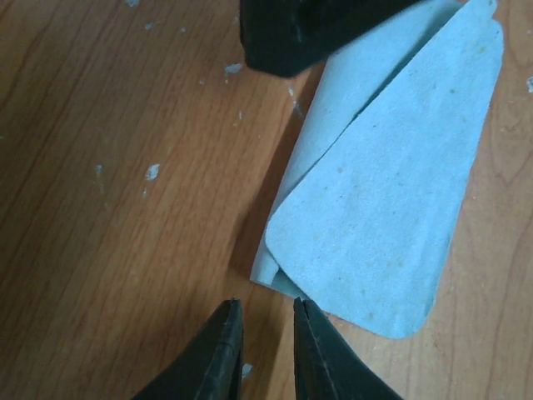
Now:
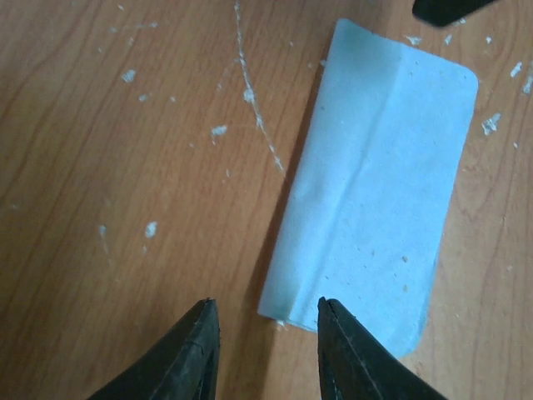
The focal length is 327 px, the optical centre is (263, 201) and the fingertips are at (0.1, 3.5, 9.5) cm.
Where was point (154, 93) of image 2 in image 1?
[162, 22]
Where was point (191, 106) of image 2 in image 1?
[202, 39]
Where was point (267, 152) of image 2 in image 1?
[286, 96]
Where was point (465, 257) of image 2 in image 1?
[495, 224]
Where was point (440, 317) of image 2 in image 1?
[464, 287]
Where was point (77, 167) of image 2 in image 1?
[73, 97]
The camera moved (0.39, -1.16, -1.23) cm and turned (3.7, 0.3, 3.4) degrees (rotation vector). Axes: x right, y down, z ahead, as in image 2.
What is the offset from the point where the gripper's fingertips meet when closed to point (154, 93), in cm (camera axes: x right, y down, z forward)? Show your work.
Same point in image 1: (162, 22)
Lens distortion: small
With the camera's turn undone = (162, 22) rotated by (-3.7, -0.3, -3.4) degrees = (154, 54)
Disparity in y = 54 − 93 = -39 px
Pixels from centre = 54 − 201 = -147 px
Depth = (focal length × move down − pixels from centre × move ahead) / disparity = (327 × (-1.16) − (-147) × (-1.23)) / (-39) = (-379.32 − 180.81) / (-39) = -560.13 / (-39) = 14.4 cm
Right of the camera = (x − centre x) × depth / focal length = (154 − 263) × 14.4 / 327 = -4.8 cm
Down from the camera = (y − centre y) × depth / focal length = (93 − 201) × 14.4 / 327 = -4.8 cm
Offset = (right, down, depth) − fingertips = (-4.8, -4.8, 14.4) − (0.1, 3.5, 9.5) = (-4.9, -8.3, 4.9) cm
Would closing now pinch that exact spot? no
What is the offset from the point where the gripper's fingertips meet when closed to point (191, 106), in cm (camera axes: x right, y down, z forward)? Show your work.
Same point in image 1: (202, 39)
Lens distortion: small
With the camera's turn undone = (202, 39) rotated by (-3.7, -0.3, -3.4) degrees = (193, 68)
Disparity in y = 68 − 106 = -38 px
Pixels from centre = 68 − 201 = -133 px
Depth = (focal length × move down − pixels from centre × move ahead) / disparity = (327 × (-1.16) − (-133) × (-1.23)) / (-38) = (-379.32 − 163.59) / (-38) = -542.91 / (-38) = 14.3 cm
Right of the camera = (x − centre x) × depth / focal length = (191 − 263) × 14.3 / 327 = -3.1 cm
Down from the camera = (y − centre y) × depth / focal length = (106 − 201) × 14.3 / 327 = -4.2 cm
Offset = (right, down, depth) − fingertips = (-3.1, -4.2, 14.3) − (0.1, 3.5, 9.5) = (-3.2, -7.7, 4.8) cm
Would closing now pinch that exact spot? no
